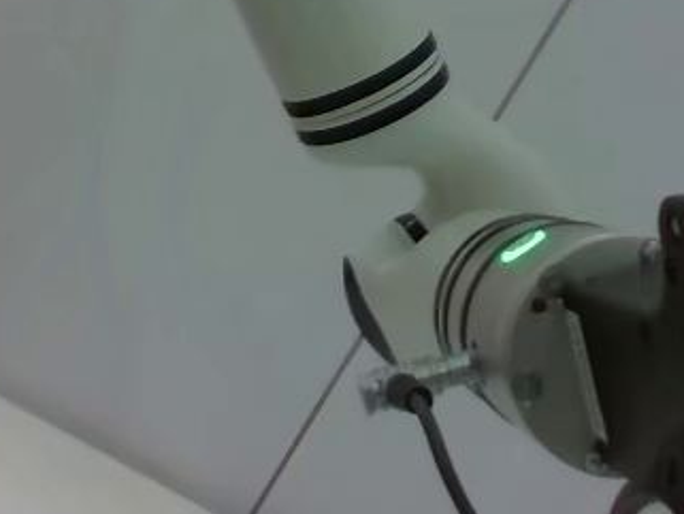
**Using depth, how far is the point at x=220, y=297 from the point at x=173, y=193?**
64 mm.

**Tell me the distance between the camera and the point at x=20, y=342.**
713 mm.

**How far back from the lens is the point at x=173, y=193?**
703 mm.

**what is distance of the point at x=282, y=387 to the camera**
728 mm.

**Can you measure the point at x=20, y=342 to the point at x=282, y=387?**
145 mm.

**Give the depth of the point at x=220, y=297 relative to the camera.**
716 mm.

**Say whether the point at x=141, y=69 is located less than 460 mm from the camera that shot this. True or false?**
False.

